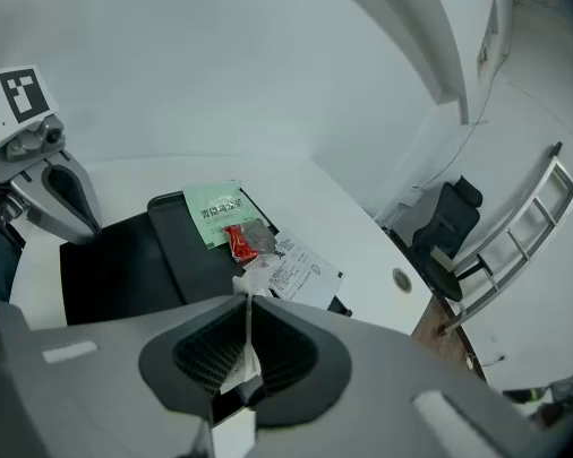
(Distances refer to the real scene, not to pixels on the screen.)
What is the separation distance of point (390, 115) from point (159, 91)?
958 mm

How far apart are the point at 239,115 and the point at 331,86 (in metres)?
0.321

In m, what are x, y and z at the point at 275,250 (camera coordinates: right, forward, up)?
(-0.012, 0.195, -0.025)

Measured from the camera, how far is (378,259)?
15.78 inches

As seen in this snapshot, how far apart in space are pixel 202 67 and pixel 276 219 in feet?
1.256

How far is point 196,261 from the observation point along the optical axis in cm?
16.1

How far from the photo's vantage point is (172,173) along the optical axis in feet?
1.067

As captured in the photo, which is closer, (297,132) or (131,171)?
(131,171)

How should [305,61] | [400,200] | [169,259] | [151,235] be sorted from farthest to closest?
[400,200]
[305,61]
[151,235]
[169,259]

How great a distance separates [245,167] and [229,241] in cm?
32.9

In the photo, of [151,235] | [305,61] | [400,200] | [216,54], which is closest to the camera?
[151,235]

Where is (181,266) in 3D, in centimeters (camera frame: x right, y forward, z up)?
(-10.3, 15.1, -4.0)

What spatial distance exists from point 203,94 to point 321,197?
40.9 cm

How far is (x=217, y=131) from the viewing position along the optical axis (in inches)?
15.30

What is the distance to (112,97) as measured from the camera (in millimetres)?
179

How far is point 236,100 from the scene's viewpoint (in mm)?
347

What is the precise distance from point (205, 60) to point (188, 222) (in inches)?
14.30

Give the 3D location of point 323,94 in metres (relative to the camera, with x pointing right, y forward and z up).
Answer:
(0.134, 0.455, 0.424)

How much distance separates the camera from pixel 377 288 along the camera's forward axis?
1.112 ft

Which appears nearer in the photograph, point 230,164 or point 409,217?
point 230,164

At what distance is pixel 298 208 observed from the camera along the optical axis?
0.411 metres

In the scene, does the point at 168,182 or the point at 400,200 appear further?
the point at 400,200

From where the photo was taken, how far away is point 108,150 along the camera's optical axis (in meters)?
0.249
